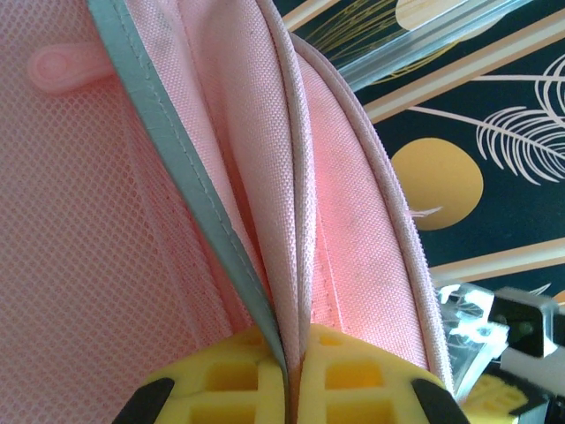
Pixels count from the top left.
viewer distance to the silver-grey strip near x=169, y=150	0.09 metres
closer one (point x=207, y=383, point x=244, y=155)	point x=207, y=383
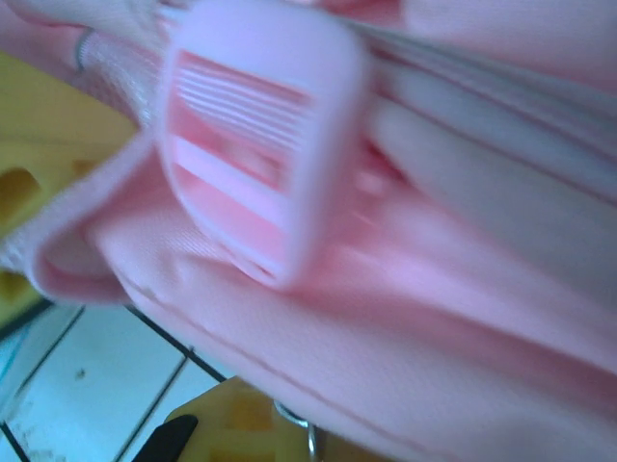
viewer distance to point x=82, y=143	0.08 metres
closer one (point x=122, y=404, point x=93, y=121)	point x=93, y=121
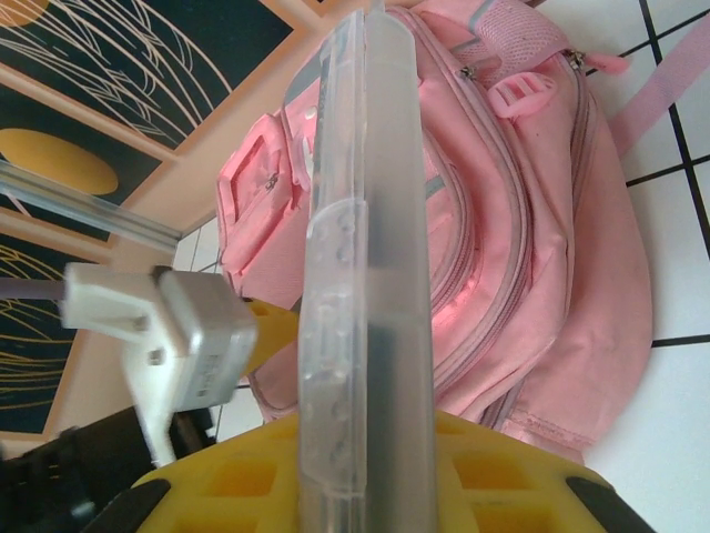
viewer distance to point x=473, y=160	0.25 metres
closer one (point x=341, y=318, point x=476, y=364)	point x=341, y=318
